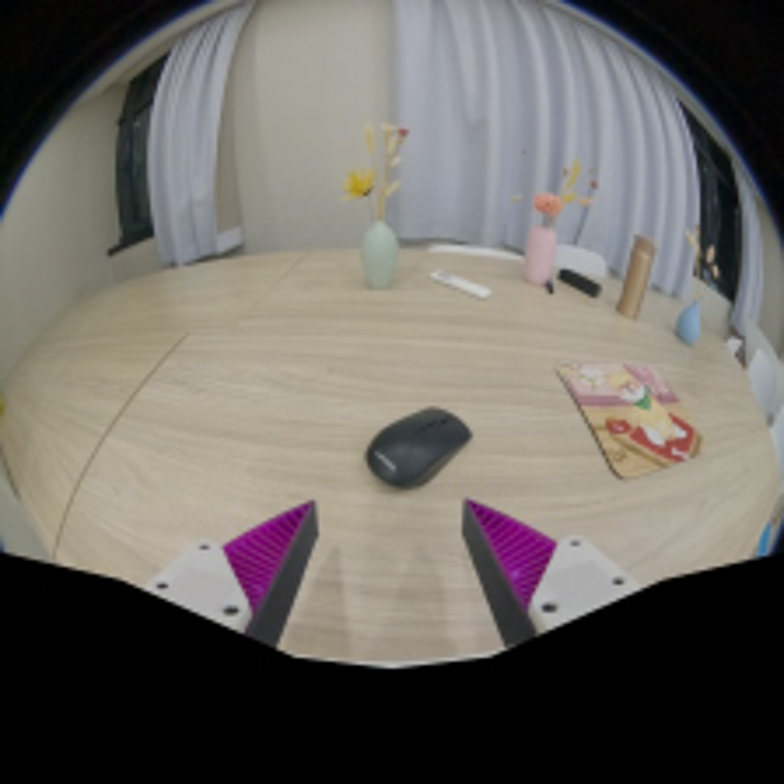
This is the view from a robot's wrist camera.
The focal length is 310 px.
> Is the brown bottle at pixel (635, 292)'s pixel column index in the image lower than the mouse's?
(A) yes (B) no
(B)
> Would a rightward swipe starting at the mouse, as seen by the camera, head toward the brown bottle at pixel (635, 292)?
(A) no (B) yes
(B)
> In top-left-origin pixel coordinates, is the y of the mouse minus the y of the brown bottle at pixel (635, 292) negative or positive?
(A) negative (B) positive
(B)
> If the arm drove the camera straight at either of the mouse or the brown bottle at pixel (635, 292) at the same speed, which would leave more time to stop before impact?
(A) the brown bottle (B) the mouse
(A)
